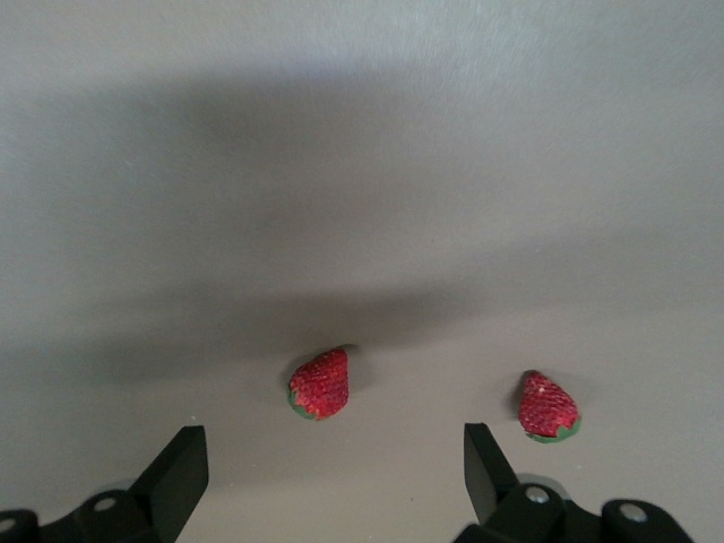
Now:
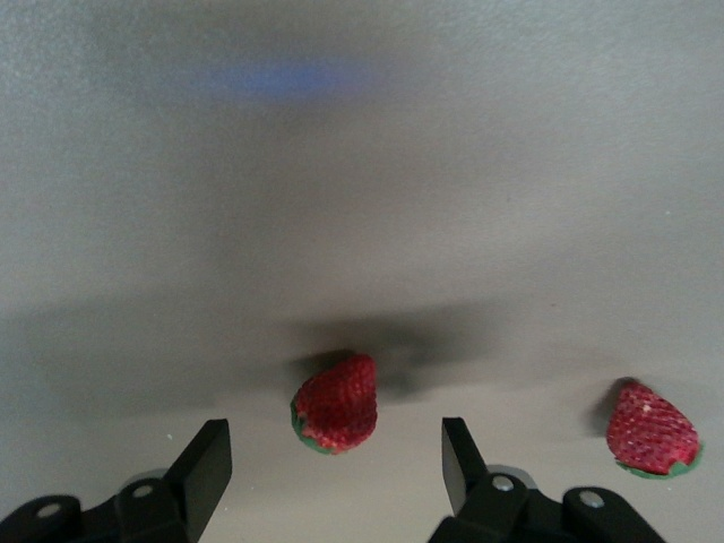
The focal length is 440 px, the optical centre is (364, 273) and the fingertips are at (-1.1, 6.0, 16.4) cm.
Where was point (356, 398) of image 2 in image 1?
[334, 378]
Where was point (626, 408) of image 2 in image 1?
[529, 391]
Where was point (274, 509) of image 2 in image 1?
[268, 486]
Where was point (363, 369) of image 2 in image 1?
[339, 358]
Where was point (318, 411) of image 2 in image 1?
[306, 385]
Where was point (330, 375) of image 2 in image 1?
[315, 361]
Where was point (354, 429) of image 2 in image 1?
[332, 400]
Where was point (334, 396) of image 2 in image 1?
[317, 375]
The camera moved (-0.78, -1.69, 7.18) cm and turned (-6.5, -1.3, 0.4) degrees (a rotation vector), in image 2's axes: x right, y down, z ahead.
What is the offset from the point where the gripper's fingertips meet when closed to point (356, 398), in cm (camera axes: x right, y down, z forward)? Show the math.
Match in image 1: (334, 378)
Lens distortion: small
Without the rotation = (334, 378) rotated by (6.5, 1.3, -0.4) degrees = (345, 326)
Disparity in y = 326 − 398 = -72 px
Pixels from centre = 326 − 273 = 53 px
Depth = (focal length × move down − pixels from centre × move ahead) / disparity = (440 × (-1.69) − 53 × 7.18) / (-72) = (-743.6 − 380.54) / (-72) = -1124.14 / (-72) = 15.6 cm
Right of the camera = (x − centre x) × depth / focal length = (356 − 364) × 15.6 / 440 = -0.3 cm
Down from the camera = (y − centre y) × depth / focal length = (398 − 273) × 15.6 / 440 = 4.4 cm
Offset = (right, down, depth) − fingertips = (-0.3, 4.4, 15.6) − (-1.1, 6.0, 16.4) = (0.8, -1.6, -0.8) cm
Between the fingers? maybe
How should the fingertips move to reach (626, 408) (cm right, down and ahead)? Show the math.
Match in image 1: (529, 391)
Lens distortion: small
Without the rotation = (529, 391) rotated by (6.5, 1.3, -0.4) degrees = (537, 338)
Disparity in x = 537 − 626 = -89 px
Pixels from centre = 537 − 364 = 173 px
Depth = (focal length × move right − pixels from centre × move ahead) / disparity = (440 × (-0.78) − 173 × 7.18) / (-89) = (-343.2 − 1242.14) / (-89) = -1585.34 / (-89) = 17.8 cm
Right of the camera ≈ 10.7 cm
Down from the camera ≈ 5.6 cm
Offset = (right, down, depth) − fingertips = (10.7, 5.6, 17.8) − (-1.1, 6.0, 16.4) = (11.8, -0.4, 1.4) cm
Between the fingers? no
